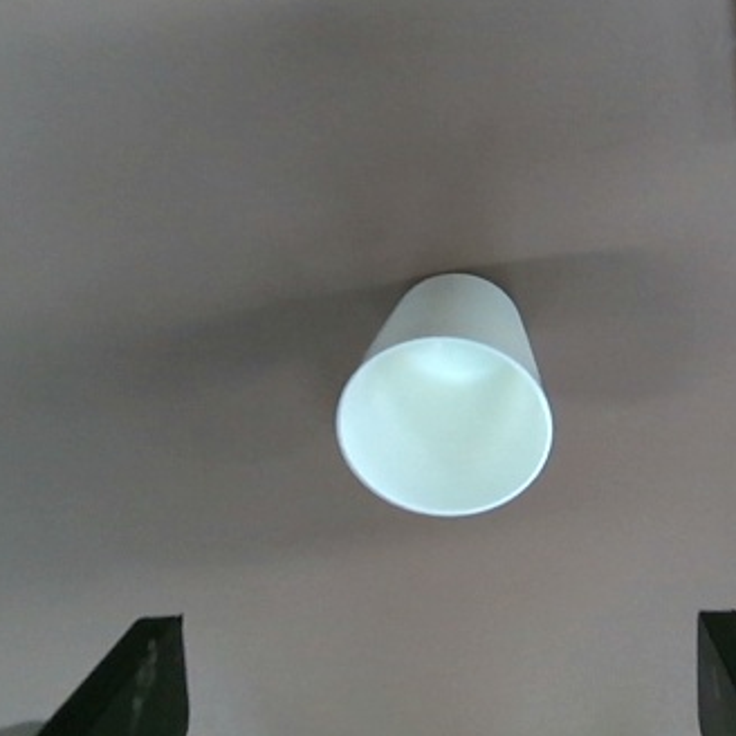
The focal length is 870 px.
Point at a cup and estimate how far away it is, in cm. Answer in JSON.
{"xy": [485, 443], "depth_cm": 36.0}
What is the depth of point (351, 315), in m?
0.376
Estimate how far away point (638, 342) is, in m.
0.380
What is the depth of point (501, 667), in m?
0.464
